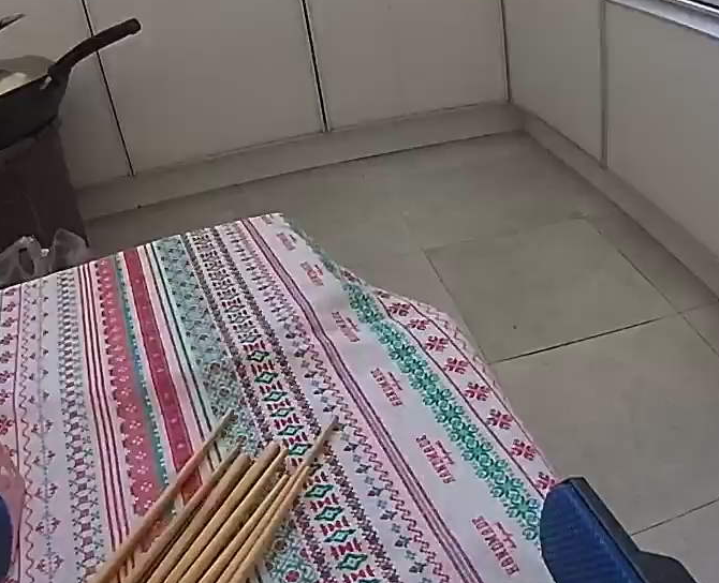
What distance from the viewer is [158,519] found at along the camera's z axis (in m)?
0.351

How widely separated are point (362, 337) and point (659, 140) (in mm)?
638

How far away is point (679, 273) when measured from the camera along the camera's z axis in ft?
3.049

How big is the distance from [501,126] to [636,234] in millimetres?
469

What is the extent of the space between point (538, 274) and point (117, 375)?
69.2cm

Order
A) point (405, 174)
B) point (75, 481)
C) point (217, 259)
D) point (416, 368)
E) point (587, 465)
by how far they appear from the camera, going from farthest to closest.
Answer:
point (405, 174) → point (587, 465) → point (217, 259) → point (416, 368) → point (75, 481)

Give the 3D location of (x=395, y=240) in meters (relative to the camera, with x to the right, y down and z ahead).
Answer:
(0.060, -0.085, 1.105)

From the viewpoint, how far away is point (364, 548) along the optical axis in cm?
32.3

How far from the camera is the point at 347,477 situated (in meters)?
0.366

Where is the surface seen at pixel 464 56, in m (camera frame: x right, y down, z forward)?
(0.223, -0.481, 1.292)

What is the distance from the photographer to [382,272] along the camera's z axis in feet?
3.386

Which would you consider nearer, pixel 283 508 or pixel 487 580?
pixel 487 580

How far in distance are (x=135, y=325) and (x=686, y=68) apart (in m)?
0.725

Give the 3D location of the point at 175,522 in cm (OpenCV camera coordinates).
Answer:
(-10.0, 12.9, 34.2)

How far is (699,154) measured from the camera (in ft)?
2.560

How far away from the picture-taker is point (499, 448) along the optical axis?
36.8 centimetres

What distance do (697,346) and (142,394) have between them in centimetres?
69.9

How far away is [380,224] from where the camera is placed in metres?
1.160

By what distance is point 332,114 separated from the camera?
1.305 meters

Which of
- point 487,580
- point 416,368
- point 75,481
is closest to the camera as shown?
point 487,580

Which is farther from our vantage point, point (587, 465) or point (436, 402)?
point (587, 465)

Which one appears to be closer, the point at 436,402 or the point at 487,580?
the point at 487,580

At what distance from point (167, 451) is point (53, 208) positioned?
78.8 cm
